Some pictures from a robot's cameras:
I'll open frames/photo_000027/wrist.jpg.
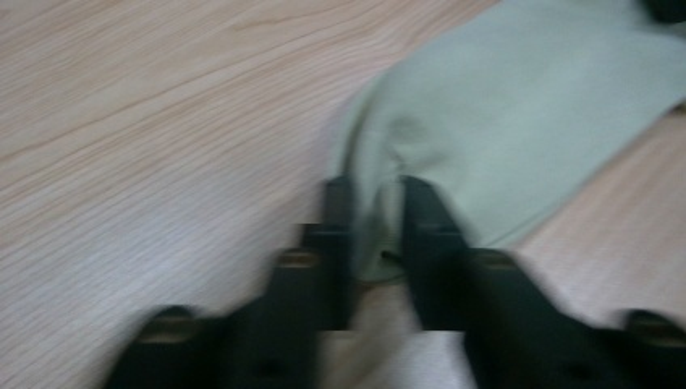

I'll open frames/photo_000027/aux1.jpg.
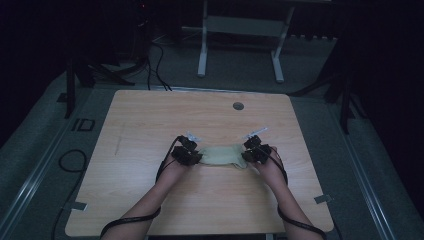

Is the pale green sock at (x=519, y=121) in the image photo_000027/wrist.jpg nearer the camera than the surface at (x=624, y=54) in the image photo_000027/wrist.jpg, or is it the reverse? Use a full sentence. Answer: Comparing the pale green sock at (x=519, y=121) in the image photo_000027/wrist.jpg with the surface at (x=624, y=54) in the image photo_000027/wrist.jpg, the nearer to the camera is the pale green sock at (x=519, y=121) in the image photo_000027/wrist.jpg.
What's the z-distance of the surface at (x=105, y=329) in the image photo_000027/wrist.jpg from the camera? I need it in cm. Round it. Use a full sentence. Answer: The surface at (x=105, y=329) in the image photo_000027/wrist.jpg has a depth from the camera of 10cm.
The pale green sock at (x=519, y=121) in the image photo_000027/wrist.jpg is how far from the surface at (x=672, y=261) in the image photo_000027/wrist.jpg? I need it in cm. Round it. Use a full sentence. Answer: Measured point to point, the surface at (x=672, y=261) in the image photo_000027/wrist.jpg and the pale green sock at (x=519, y=121) in the image photo_000027/wrist.jpg are 7cm apart.
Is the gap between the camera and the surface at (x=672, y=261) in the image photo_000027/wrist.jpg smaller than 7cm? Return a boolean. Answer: False
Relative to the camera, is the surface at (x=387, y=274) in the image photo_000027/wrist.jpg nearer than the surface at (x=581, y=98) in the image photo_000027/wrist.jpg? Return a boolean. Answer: True
